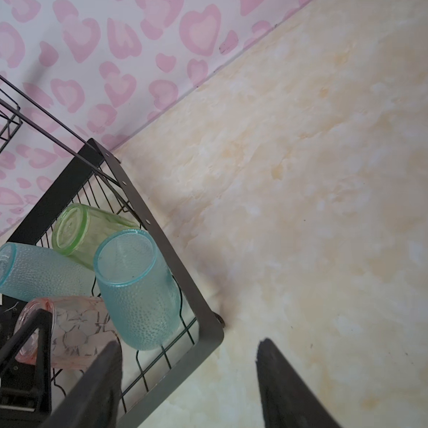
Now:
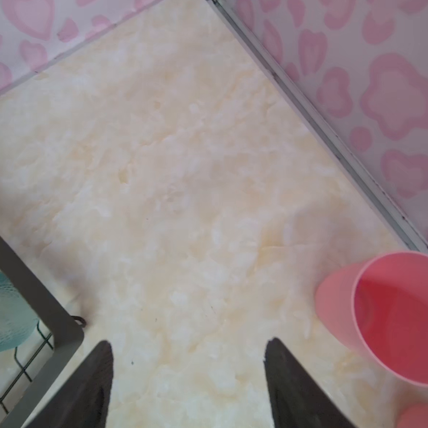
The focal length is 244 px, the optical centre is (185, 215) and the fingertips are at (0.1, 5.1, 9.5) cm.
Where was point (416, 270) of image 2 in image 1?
out of view
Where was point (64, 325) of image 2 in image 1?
[207, 319]
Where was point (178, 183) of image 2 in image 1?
[351, 179]
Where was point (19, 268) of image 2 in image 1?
[171, 253]
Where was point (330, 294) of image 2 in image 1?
out of view
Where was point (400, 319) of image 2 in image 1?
out of view
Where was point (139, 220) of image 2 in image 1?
[294, 221]
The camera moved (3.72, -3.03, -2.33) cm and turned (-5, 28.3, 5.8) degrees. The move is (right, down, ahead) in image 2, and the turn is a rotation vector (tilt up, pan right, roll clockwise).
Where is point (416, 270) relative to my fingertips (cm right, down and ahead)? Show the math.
Same point in image 1: out of view, so can't triangulate
Depth by eye: about 18.5 cm
Right of the camera: about 17.6 cm
Down from the camera: about 3.9 cm
From the fingertips = (right, down, depth) - fingertips = (17.6, 3.9, 18.5) - (0.1, 5.1, 9.5) = (17.5, -1.2, 9.0) cm
Is that point where the fingertips would close? no
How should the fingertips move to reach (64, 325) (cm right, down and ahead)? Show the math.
Same point in image 1: (207, 319)
Lens distortion: small
Corrected for the turn = (207, 319) rotated by (5, -28.3, -5.8) degrees = (93, 304)
Parallax in x = 93 - 64 = 29 px
Pixels from centre = 93 - 185 = -92 px
Depth = (focal length * move right - pixels from centre * move ahead) / parallax = (244 * 3.72 - (-92) * (-2.33)) / 29 = (907.68 - 214.36) / 29 = 693.32 / 29 = 23.9 cm
Right of the camera: about -11.9 cm
Down from the camera: about 10.1 cm
From the fingertips = (right, down, depth) - fingertips = (-11.9, 10.1, 23.9) - (0.1, 5.1, 9.5) = (-12.0, 5.0, 14.4) cm
Is that point where the fingertips would close? no
